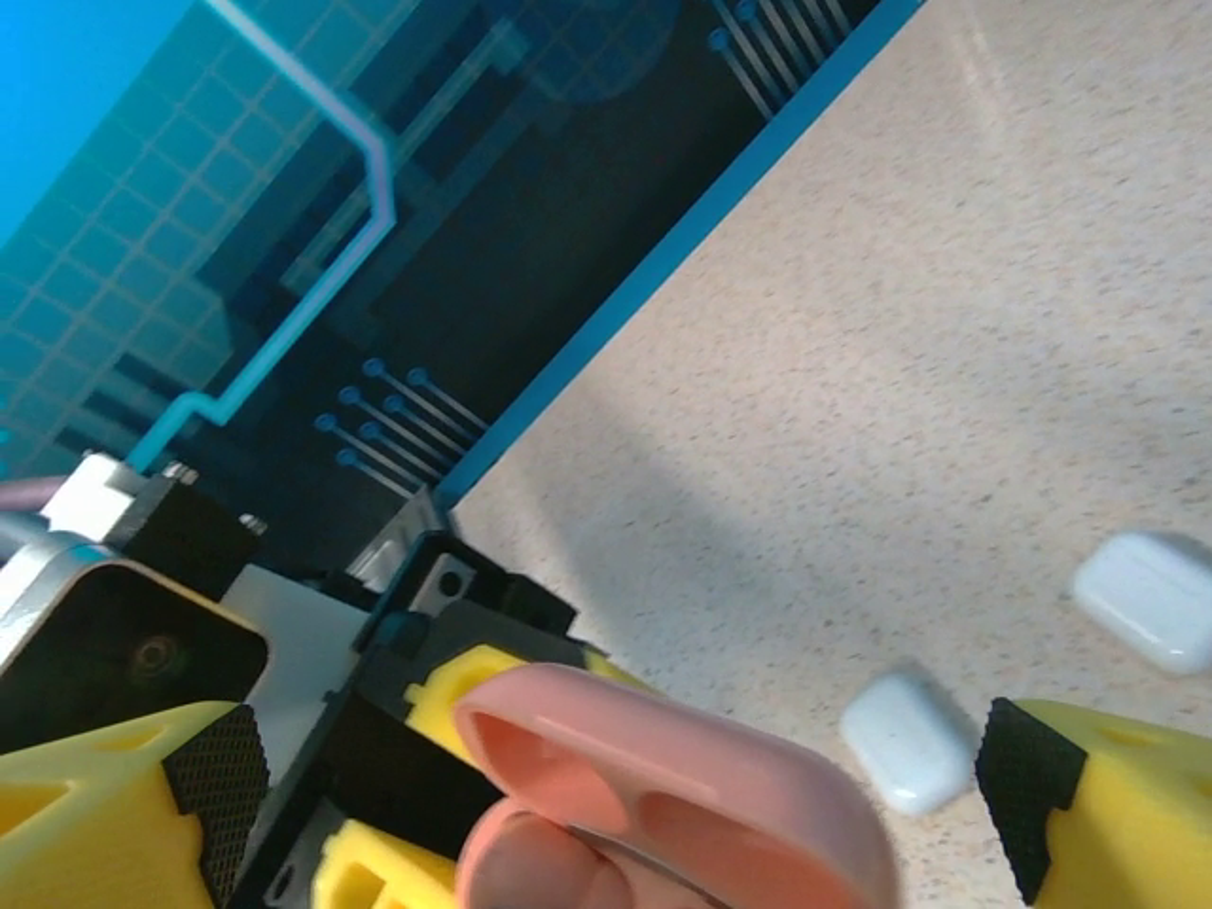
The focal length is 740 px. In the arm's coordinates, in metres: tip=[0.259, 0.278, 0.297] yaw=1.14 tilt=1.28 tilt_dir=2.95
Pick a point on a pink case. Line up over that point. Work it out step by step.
Pink case: pixel (650, 803)
Spot straight below the gripper: (619, 737)
Gap right in the image ≈ 0.002 m
Gap up in the image ≈ -0.008 m
Image right, in the arm's axes = (cos(yaw), sin(yaw)) = (cos(1.14), sin(1.14)) = (0.418, 0.909)
Image up, in the arm's axes = (-sin(yaw), cos(yaw)) = (-0.909, 0.418)
Move = gap right × image right + gap up × image up = 0.002 × (0.418, 0.909) + (-0.008) × (-0.909, 0.418) = (0.008, -0.002) m
New position = tip + move = (0.259, 0.278) + (0.008, -0.002) = (0.267, 0.276) m
Length of the move = √(0.008² + (-0.002)²) = 0.008 m
Lined up already (within 0.02 m)? 0.008 < 0.02, so yes
